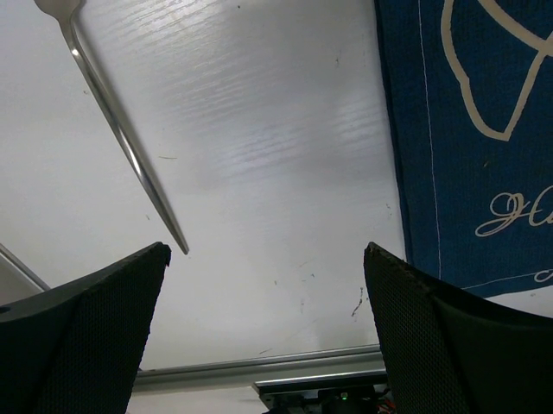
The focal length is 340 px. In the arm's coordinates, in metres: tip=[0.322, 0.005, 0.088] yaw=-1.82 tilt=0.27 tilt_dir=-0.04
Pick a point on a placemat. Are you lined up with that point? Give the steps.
Placemat: pixel (467, 129)
Where the gripper would land: (275, 165)
Offset right in the image ≈ 0.107 m
Offset up in the image ≈ 0.028 m
Image right, in the arm's axes = (cos(yaw), sin(yaw)) = (cos(-1.82), sin(-1.82)) = (-0.247, -0.969)
Image up, in the arm's axes = (-sin(yaw), cos(yaw)) = (0.969, -0.247)
Move = offset right * image right + offset up * image up = 0.107 * (-0.247, -0.969) + 0.028 * (0.969, -0.247) = (0.001, -0.111) m
Goal = tip + move = (0.322, 0.005) + (0.001, -0.111) = (0.323, -0.106) m
Length of the move = sqrt(0.001^2 + (-0.111)^2) = 0.111 m
Lined up (within 0.02 m)? 0.111 >= 0.02, so no
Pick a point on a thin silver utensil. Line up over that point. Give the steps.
Thin silver utensil: pixel (121, 138)
Where the gripper would land: (275, 165)
Offset right in the image ≈ -0.093 m
Offset up in the image ≈ 0.018 m
Image right, in the arm's axes = (cos(yaw), sin(yaw)) = (cos(-1.82), sin(-1.82)) = (-0.247, -0.969)
Image up, in the arm's axes = (-sin(yaw), cos(yaw)) = (0.969, -0.247)
Move = offset right * image right + offset up * image up = -0.093 * (-0.247, -0.969) + 0.018 * (0.969, -0.247) = (0.040, 0.086) m
Goal = tip + move = (0.322, 0.005) + (0.040, 0.086) = (0.362, 0.091) m
Length of the move = sqrt(0.040^2 + 0.086^2) = 0.095 m
Lined up to begin with (within 0.02 m)? 0.095 >= 0.02, so no
